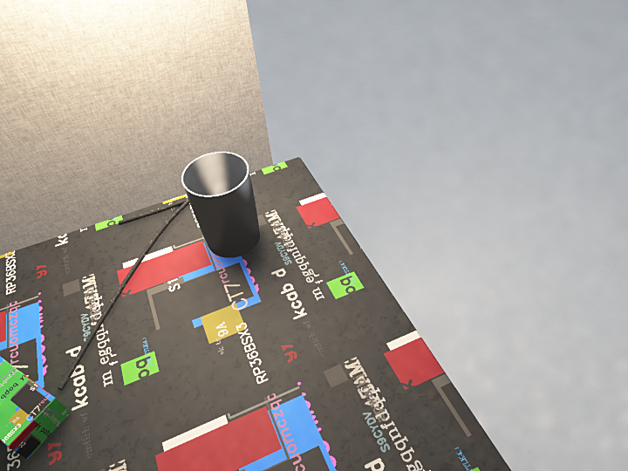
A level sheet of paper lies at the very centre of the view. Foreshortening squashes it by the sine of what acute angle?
48 degrees
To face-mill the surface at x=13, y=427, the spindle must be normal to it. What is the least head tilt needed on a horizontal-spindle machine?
90 degrees
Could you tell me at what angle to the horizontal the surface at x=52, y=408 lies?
89 degrees
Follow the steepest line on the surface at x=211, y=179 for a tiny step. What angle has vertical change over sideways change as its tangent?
89 degrees
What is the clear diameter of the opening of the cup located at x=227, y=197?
7.4 cm
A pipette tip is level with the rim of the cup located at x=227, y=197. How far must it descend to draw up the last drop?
10.8 cm
